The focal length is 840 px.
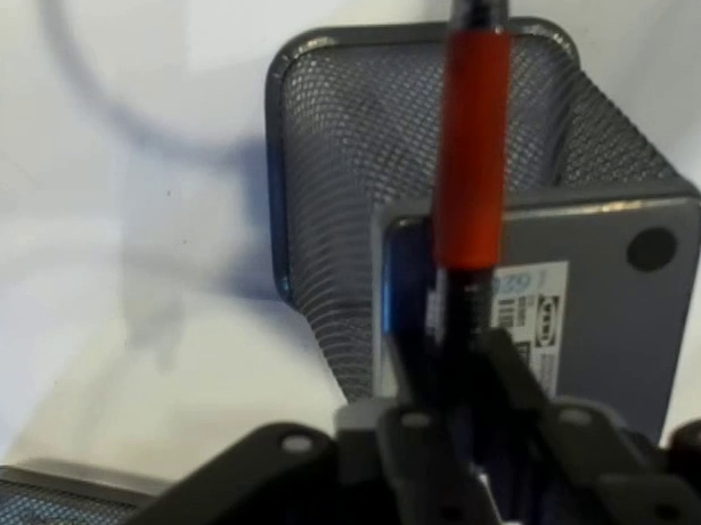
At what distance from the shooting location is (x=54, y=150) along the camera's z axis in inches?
9.96

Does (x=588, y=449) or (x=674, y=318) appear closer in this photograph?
(x=588, y=449)

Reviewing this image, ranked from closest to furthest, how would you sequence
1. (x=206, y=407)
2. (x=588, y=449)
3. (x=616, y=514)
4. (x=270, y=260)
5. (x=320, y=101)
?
1. (x=616, y=514)
2. (x=588, y=449)
3. (x=320, y=101)
4. (x=270, y=260)
5. (x=206, y=407)

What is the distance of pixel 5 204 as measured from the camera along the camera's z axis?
258 millimetres

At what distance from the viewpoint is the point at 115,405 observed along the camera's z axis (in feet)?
0.980

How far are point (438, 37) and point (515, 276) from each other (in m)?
0.107

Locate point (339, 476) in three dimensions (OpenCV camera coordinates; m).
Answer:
(-0.002, 0.031, 0.120)

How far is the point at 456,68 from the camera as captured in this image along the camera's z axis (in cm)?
14.2

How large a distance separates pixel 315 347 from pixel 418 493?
20.3cm

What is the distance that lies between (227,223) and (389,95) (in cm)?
8.1

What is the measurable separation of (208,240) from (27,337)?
7.2cm

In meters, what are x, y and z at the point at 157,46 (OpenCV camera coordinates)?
(-0.057, -0.064, 0.245)

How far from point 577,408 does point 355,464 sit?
0.119 ft

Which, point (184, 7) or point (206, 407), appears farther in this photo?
point (206, 407)

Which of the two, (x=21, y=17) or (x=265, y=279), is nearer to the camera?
(x=21, y=17)

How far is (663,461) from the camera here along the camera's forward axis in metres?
0.123

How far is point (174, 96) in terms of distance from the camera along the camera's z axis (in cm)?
25.2

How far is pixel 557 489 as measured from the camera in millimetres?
116

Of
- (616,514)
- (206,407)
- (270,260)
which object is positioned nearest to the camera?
(616,514)

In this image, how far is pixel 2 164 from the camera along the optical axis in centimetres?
25.2

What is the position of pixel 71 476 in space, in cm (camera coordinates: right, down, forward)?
(-10.6, 8.2, 30.9)

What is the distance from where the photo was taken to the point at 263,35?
0.249 metres

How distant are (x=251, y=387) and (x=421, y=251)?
0.159 meters
